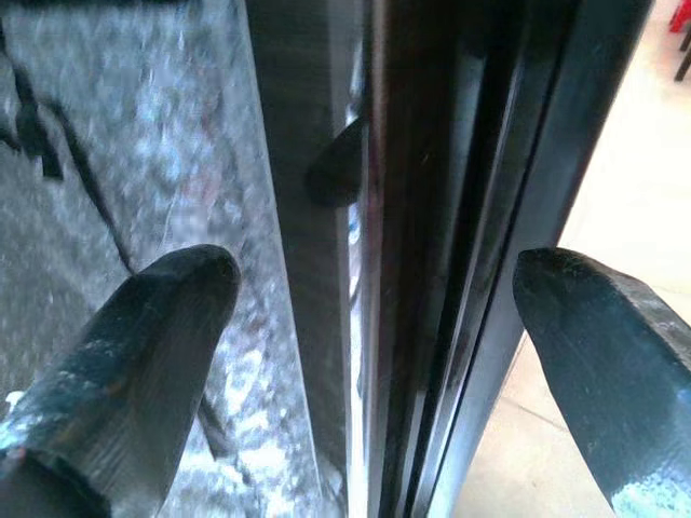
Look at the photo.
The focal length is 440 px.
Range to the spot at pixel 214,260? Depth: 9 cm.
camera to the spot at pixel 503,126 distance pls That's 9 cm.
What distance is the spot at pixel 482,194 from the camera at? 10 cm or so.
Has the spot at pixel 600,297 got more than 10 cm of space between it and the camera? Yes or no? No.
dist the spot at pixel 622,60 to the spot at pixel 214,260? That's roughly 8 cm.
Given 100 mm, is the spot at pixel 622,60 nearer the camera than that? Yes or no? Yes.
